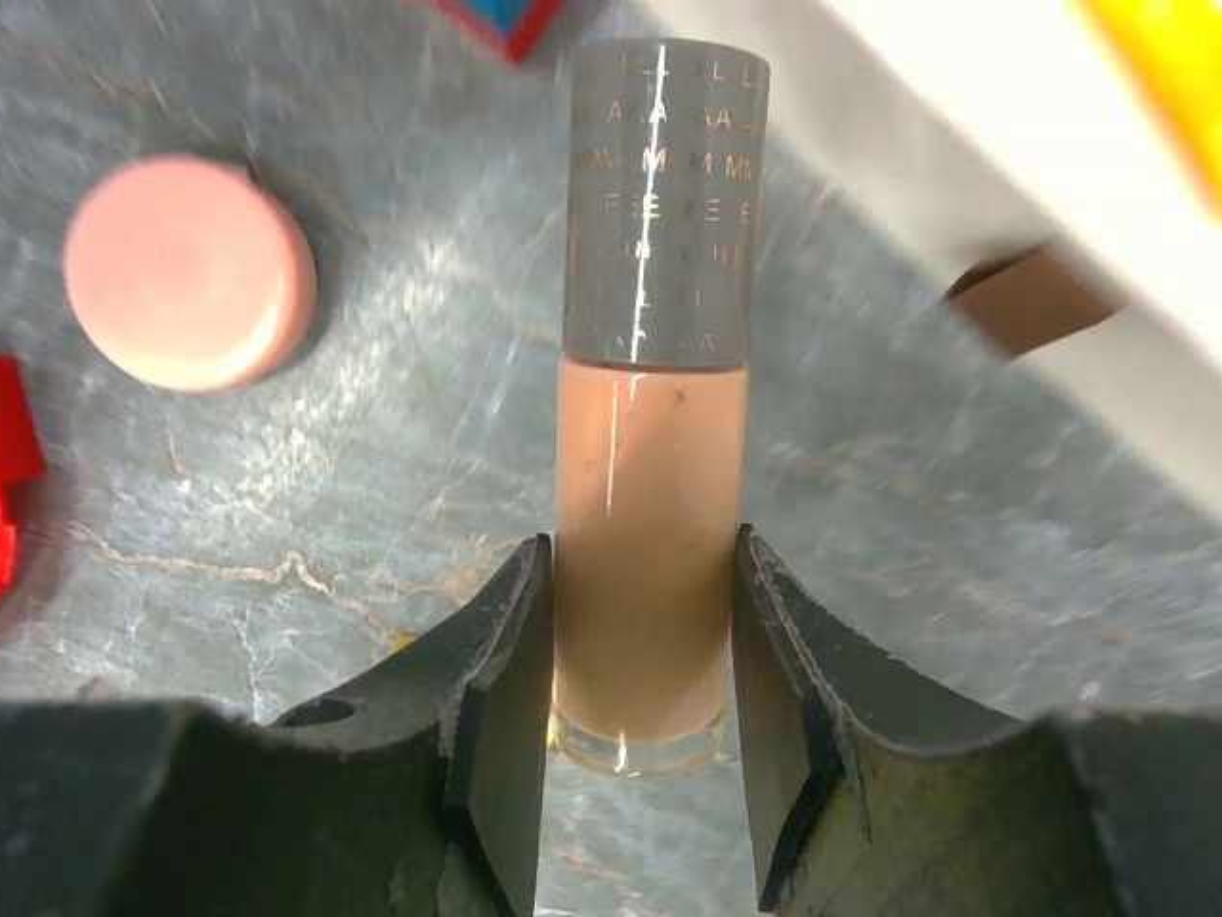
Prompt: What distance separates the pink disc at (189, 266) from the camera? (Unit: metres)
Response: 0.195 m

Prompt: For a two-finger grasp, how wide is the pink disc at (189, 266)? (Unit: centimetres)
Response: 5.6 cm

